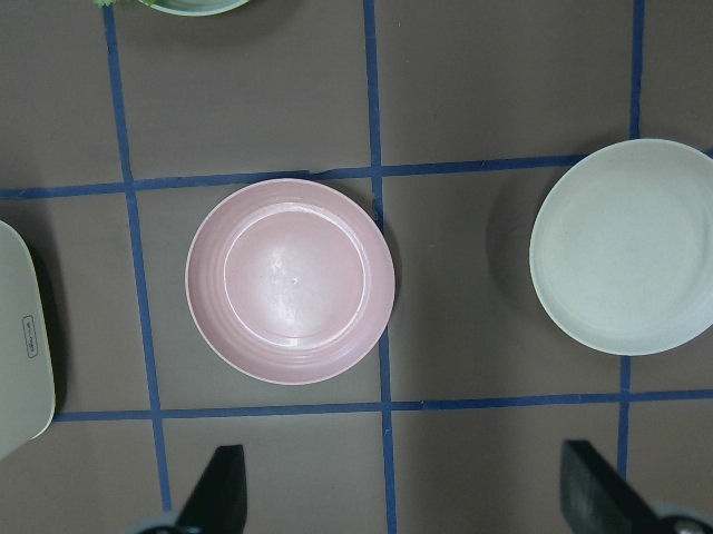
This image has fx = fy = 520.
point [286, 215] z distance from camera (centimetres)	51
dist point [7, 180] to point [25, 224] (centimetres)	5
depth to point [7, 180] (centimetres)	51
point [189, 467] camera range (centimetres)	56
